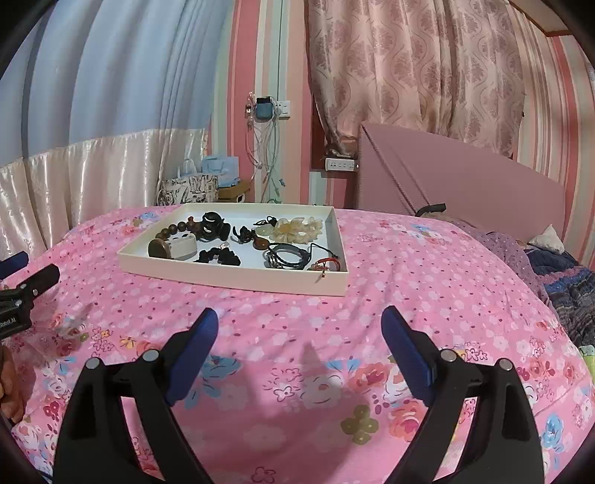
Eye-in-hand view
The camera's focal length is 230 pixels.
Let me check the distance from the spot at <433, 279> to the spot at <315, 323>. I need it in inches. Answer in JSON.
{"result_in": 7.3}
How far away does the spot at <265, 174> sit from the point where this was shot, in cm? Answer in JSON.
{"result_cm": 114.9}
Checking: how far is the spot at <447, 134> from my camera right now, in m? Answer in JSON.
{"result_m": 0.965}
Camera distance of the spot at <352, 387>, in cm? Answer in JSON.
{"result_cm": 15.2}
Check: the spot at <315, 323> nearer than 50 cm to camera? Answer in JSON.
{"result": true}
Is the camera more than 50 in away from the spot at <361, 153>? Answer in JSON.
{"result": false}
